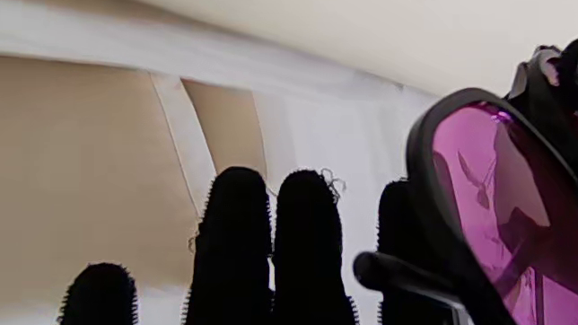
Next: point (x=25, y=323) or point (x=379, y=136), which is closer to the camera? Answer: point (x=25, y=323)
Point (x=157, y=156) — depth? In mm, please. Answer: 480 millimeters
From the camera's point of view, which is nearer: point (x=276, y=111) or point (x=564, y=1)? Answer: point (x=564, y=1)
